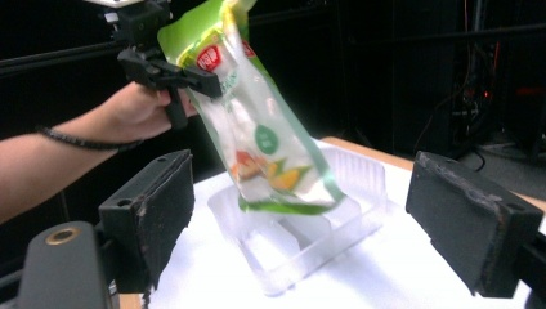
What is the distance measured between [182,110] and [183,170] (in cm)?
28.5

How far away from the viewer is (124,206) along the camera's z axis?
63 mm

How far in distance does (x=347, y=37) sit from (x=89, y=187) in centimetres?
147.6

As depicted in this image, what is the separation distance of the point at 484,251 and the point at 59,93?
1310mm

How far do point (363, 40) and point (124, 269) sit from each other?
67.23 inches

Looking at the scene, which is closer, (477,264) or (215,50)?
(477,264)

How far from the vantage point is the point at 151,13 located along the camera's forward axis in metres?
0.293

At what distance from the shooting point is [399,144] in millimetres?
1608

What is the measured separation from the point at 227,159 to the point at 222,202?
0.154 metres

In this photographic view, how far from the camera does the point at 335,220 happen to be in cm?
42.6

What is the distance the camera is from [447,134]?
156.3cm

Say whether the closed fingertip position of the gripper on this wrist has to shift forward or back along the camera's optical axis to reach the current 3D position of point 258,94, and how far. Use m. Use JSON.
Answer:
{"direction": "forward", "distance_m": 0.111}

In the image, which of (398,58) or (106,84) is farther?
(398,58)

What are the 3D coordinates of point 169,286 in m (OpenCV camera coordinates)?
(-0.144, 0.184, 0.388)

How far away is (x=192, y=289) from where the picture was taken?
0.375 meters

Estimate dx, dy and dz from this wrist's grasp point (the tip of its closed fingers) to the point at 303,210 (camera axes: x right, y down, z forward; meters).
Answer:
(0.019, 0.044, 0.140)

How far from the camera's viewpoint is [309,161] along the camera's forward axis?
0.728 ft

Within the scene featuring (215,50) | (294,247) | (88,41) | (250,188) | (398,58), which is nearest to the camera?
(215,50)

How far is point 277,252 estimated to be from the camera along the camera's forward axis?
0.406 meters

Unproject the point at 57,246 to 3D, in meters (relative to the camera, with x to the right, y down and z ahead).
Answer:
(-0.044, 0.019, 0.057)

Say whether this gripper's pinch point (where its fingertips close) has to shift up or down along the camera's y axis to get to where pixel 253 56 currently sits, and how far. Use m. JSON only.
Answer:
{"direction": "up", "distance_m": 0.086}

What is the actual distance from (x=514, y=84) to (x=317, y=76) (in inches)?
48.03

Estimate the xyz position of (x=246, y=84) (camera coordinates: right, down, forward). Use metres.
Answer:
(-0.021, -0.056, 0.223)

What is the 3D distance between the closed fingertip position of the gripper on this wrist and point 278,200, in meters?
0.152

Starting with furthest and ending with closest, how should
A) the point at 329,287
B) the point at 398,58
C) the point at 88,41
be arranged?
the point at 398,58
the point at 88,41
the point at 329,287

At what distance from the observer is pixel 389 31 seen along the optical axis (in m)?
1.442

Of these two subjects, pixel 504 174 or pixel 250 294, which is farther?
pixel 504 174
